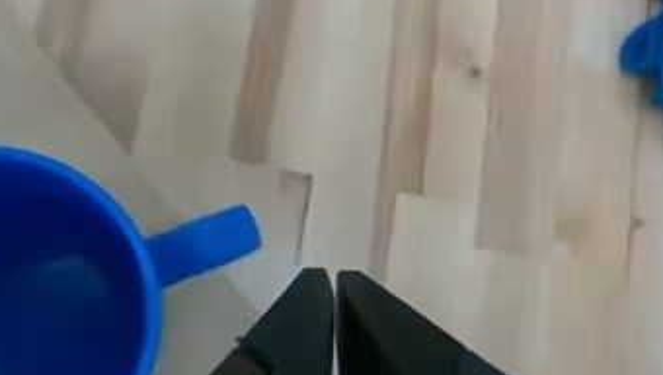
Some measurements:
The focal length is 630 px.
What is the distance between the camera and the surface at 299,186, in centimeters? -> Looks like 31.0cm.
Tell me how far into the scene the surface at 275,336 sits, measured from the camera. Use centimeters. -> Roughly 7.7cm from the viewpoint.
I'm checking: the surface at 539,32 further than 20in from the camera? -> No.
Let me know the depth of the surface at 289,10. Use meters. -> 0.325m.
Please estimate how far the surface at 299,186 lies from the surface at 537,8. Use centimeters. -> Straight line: 17.4cm.
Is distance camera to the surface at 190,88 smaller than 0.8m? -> Yes.
